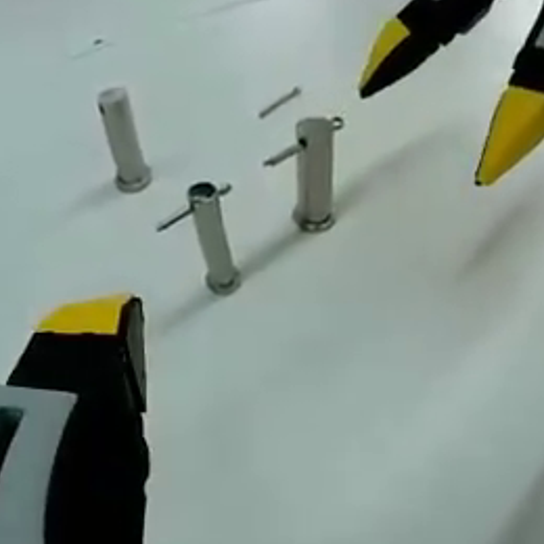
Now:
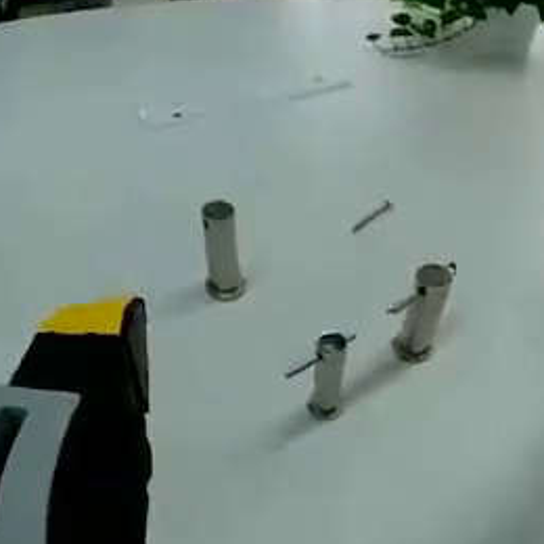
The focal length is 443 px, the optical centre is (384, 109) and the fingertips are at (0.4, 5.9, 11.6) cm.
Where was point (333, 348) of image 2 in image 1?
[204, 198]
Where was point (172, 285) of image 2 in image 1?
[85, 187]
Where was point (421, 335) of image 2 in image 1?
[317, 199]
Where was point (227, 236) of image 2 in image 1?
[123, 121]
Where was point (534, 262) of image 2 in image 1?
[439, 135]
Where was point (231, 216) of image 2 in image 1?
[125, 101]
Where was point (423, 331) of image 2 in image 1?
[318, 194]
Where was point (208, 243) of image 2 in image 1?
[108, 134]
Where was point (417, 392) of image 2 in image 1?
[317, 258]
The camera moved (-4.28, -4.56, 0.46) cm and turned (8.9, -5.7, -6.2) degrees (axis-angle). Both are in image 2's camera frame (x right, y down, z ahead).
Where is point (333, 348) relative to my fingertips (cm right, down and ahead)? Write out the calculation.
Match in image 1: (204, 198)
Lens distortion: too large to triangulate
Depth ≈ 16.8 cm
Right of the camera ≈ -2.2 cm
Down from the camera ≈ 10.2 cm
Offset = (right, down, depth) - fingertips = (-2.2, 10.2, 16.8) - (0.4, 5.9, 11.6) = (-2.6, 4.3, 5.2) cm
Between the fingers? no
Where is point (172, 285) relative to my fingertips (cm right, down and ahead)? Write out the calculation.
Match in image 1: (85, 187)
Lens distortion: too large to triangulate
Depth ≈ 24.9 cm
Right of the camera ≈ -13.9 cm
Down from the camera ≈ 11.5 cm
Offset = (right, down, depth) - fingertips = (-13.9, 11.5, 24.9) - (0.4, 5.9, 11.6) = (-14.3, 5.6, 13.3) cm
Between the fingers? no
